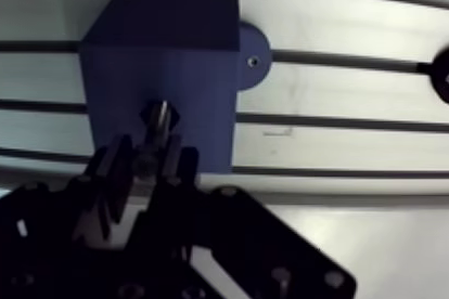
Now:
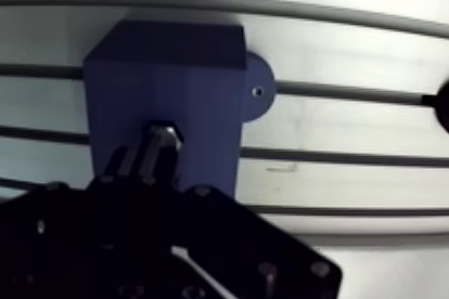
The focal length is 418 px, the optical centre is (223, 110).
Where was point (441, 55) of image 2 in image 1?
[438, 25]
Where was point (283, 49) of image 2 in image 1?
[278, 18]
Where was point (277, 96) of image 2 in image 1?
[272, 64]
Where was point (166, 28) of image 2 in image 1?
[160, 2]
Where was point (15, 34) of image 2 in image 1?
[12, 11]
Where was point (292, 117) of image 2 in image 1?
[287, 84]
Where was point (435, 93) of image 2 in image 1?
[430, 61]
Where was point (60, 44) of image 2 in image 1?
[56, 20]
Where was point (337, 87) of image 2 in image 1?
[333, 54]
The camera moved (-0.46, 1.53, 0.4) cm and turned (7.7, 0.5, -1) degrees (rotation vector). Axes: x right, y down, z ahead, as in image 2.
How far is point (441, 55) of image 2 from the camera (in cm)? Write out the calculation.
In image 1: (438, 25)
Lens distortion: too large to triangulate
Depth ≈ 24.5 cm
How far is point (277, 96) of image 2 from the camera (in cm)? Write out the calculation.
In image 1: (272, 64)
Lens distortion: small
Without the rotation = (272, 64) rotated by (-7.7, -0.5, 1) degrees = (268, 121)
Shift in y = 121 - 96 = 25 px
Pixels from centre = 121 - 110 = 11 px
Depth = (focal length × move down - pixels from centre × move ahead) / shift = (418 × 1.53 - 11 × 0.4) / 25 = (639.54 - 4.4) / 25 = 635.14 / 25 = 25.4 cm
